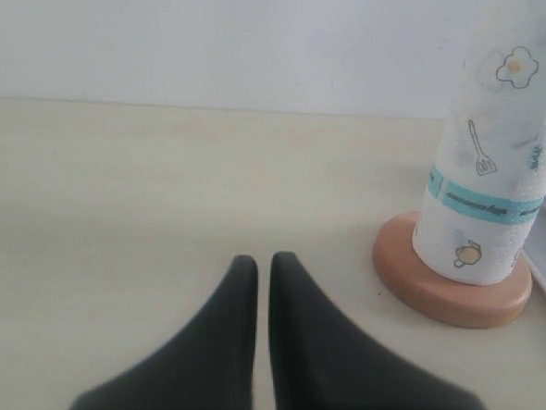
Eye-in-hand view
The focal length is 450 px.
What is the true 3D distance from the spot at [538, 340] to the roll seen at [498, 169]? Reply in plain English.
Answer: Taking depth into account, the spot at [538, 340] and the roll seen at [498, 169] are 0.137 m apart.
Say which is nearer to the lens: the roll seen at [498, 169] or the spot at [183, 118]. Reply in plain English.
Answer: Between the roll seen at [498, 169] and the spot at [183, 118], the one that comes first in depth is the roll seen at [498, 169].
Find the depth of the spot at [538, 340]. Reply in plain English.
Answer: The depth of the spot at [538, 340] is 0.335 m.
Who is nearer to the camera, the spot at [531, 6] or the spot at [471, 330]? Reply in plain English.
Answer: The nearer to the camera, of the spot at [531, 6] and the spot at [471, 330], is the spot at [531, 6].
What's the camera's distance to the spot at [443, 21]? Reply in plain English.
Answer: The range from the camera to the spot at [443, 21] is 0.604 m.
Estimate depth: the spot at [6, 144]. Reply in plain English.
Answer: The spot at [6, 144] appears at a camera distance of 0.519 m.
So how far away from us is the spot at [545, 303] in this picture? Reply in plain English.
Answer: Relative to the camera, the spot at [545, 303] sits at a depth of 0.365 m.
